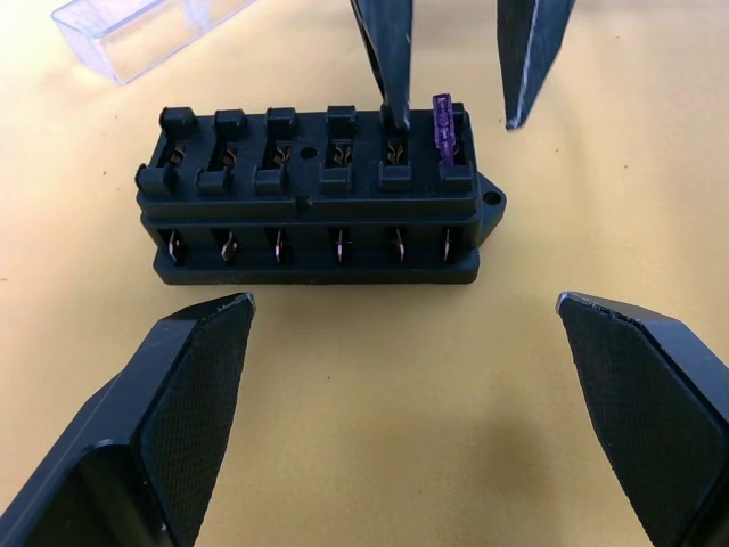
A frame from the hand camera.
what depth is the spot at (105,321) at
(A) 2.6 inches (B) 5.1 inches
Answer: B
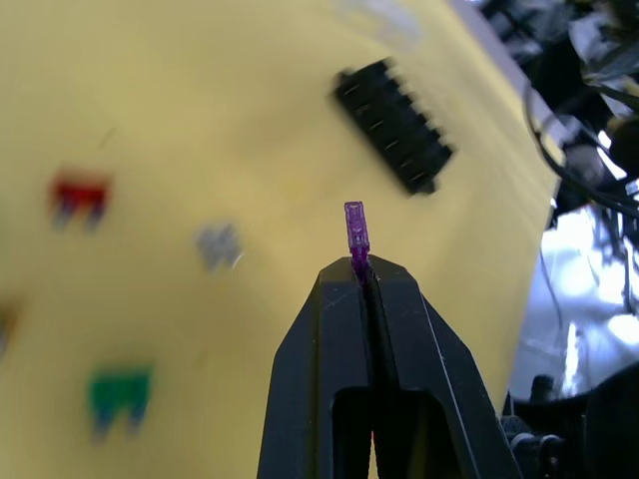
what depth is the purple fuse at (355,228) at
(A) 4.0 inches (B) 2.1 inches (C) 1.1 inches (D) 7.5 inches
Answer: A
